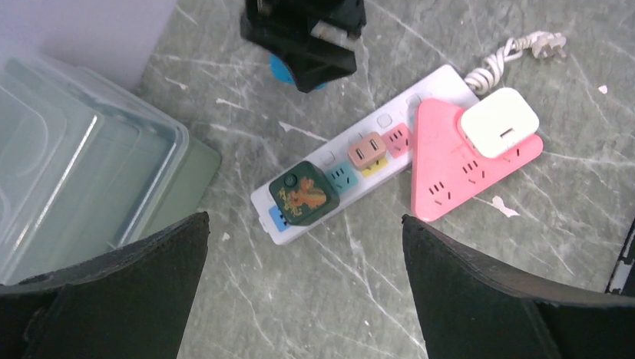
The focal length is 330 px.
Estimate depth: the surface at (167, 288).
Options: 31.9 cm | 18.6 cm | 54.5 cm | 10.9 cm
-> 10.9 cm
Estimate depth: the surface at (419, 334).
Options: 74.9 cm | 38.7 cm
-> 38.7 cm
Estimate depth: the surface at (480, 346).
Options: 23.7 cm | 7.7 cm | 4.4 cm | 13.5 cm
-> 7.7 cm
Estimate depth: the surface at (600, 26).
Options: 19.0 cm | 9.2 cm | 39.1 cm
-> 39.1 cm
